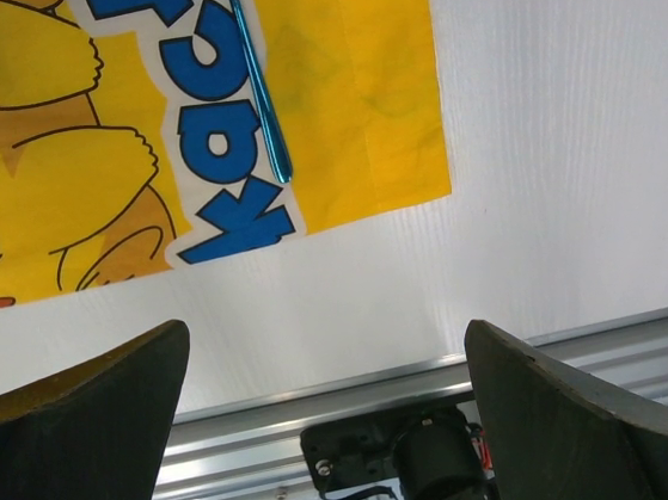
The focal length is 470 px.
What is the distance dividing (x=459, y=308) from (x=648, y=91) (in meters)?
0.174

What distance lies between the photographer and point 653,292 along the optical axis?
340 millimetres

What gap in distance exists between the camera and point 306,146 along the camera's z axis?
265 millimetres

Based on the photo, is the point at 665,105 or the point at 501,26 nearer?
the point at 501,26

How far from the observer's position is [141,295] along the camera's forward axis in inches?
11.75

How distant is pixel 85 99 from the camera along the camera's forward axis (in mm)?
241

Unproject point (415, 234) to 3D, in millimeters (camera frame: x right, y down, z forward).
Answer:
(52, -10, 298)

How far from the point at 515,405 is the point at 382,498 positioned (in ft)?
1.147

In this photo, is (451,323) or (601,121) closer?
(601,121)

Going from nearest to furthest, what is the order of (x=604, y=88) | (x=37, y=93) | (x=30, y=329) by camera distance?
1. (x=37, y=93)
2. (x=604, y=88)
3. (x=30, y=329)

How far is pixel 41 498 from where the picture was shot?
73 millimetres

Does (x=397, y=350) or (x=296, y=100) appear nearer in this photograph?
(x=296, y=100)

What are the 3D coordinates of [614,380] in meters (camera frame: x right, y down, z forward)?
(0.228, 0.106, 0.373)

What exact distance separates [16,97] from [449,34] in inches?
8.82

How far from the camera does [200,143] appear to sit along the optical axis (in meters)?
0.259

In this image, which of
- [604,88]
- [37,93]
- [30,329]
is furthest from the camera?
[30,329]

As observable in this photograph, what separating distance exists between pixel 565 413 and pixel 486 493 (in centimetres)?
21.2

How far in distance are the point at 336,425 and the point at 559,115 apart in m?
0.268

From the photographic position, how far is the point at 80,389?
87 millimetres

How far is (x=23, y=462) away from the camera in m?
0.069

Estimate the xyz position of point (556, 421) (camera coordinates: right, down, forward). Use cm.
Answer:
(4.3, 3.3, 8.9)

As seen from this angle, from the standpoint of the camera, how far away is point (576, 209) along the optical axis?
0.302 meters

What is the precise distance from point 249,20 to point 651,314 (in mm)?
351
